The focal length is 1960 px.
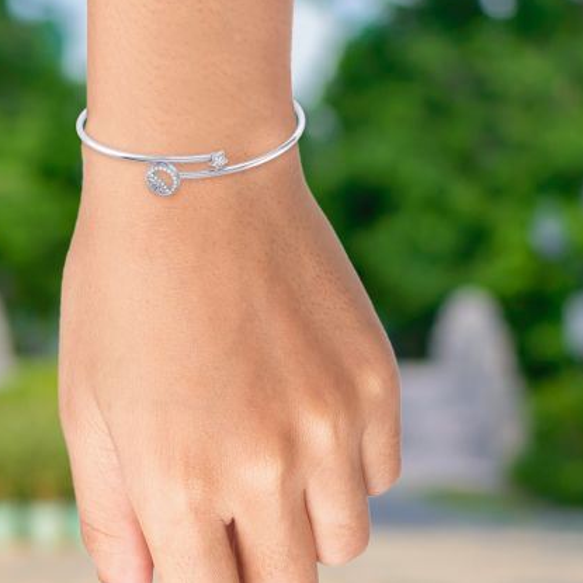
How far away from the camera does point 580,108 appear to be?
34098mm

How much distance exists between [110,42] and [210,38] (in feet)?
0.17

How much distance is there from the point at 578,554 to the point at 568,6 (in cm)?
1760

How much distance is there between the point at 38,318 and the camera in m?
45.5

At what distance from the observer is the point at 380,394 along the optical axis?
0.94m

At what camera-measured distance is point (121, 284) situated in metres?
0.95

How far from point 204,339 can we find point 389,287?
39695mm

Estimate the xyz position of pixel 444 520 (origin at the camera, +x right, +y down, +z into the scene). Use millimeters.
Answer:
(1831, 2743, 23606)

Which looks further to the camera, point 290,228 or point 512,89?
point 512,89

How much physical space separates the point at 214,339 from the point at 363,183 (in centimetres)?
3812

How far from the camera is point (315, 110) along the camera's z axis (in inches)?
1619

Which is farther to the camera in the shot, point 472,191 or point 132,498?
point 472,191

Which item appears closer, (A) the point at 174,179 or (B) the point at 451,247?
(A) the point at 174,179

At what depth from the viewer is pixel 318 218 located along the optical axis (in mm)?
972

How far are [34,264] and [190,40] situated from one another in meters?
41.1

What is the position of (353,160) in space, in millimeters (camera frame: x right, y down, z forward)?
(1193, -2526, 37940)

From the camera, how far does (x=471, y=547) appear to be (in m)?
18.8

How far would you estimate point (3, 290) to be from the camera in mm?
43162

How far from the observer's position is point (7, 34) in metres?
39.6

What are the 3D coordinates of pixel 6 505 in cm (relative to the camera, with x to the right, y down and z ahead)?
(-279, 209, 1904)

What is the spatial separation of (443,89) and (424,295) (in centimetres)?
571

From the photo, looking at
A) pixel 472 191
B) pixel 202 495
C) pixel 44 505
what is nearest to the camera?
pixel 202 495

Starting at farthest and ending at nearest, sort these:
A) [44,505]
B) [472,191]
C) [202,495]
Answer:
[472,191], [44,505], [202,495]
